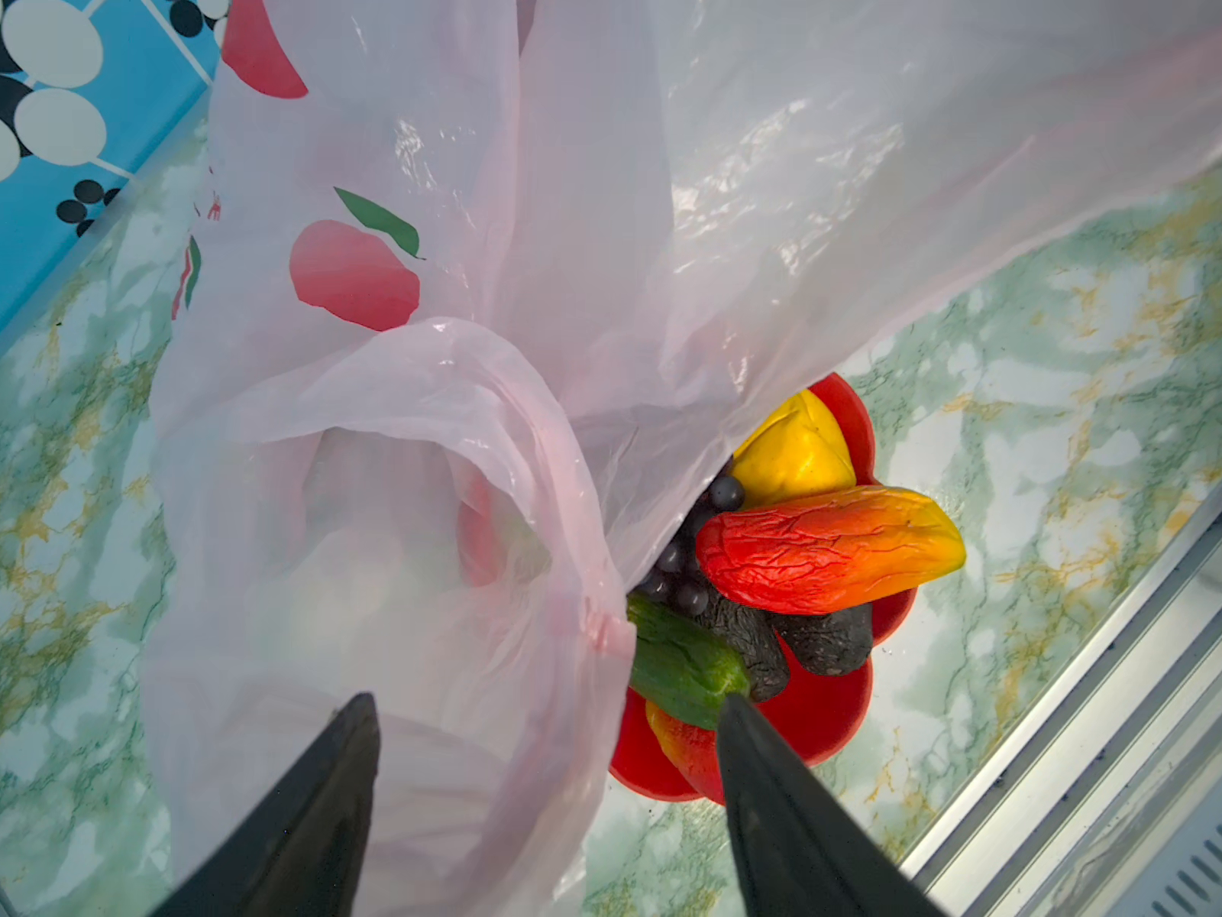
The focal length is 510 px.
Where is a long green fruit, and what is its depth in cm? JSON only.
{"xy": [688, 670], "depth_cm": 23.0}
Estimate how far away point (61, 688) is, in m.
0.382
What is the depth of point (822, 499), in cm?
24.8
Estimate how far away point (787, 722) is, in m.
0.287
